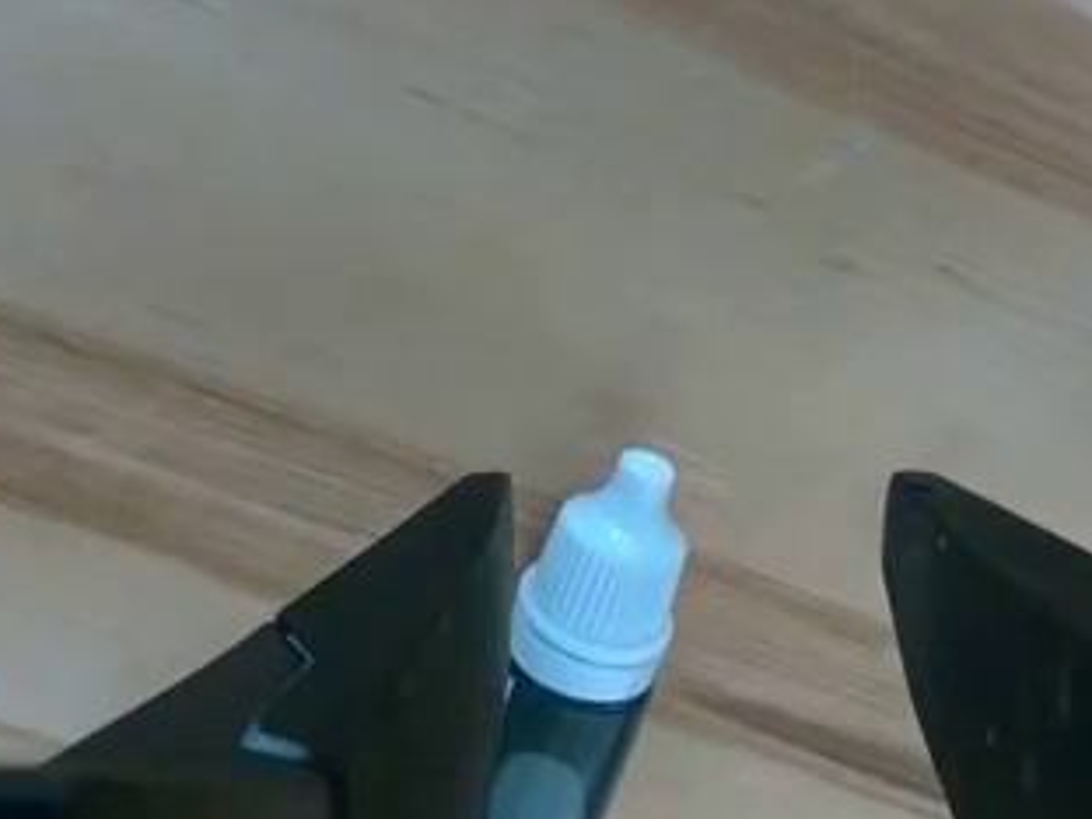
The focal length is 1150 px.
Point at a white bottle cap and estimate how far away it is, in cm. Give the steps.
Location: (596, 596)
Edge pixels: (577, 698), (627, 451)
Size in the image = sqrt((627 - 577)^2 + (698 - 451)^2) = 252 px
Real size ≈ 2.7 cm
Depth = focal length * real size / size in the image = 1150 * 2.7 / 252 = 12.3 cm
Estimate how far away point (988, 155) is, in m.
0.119
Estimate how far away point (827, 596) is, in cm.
14.1
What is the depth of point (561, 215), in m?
0.119
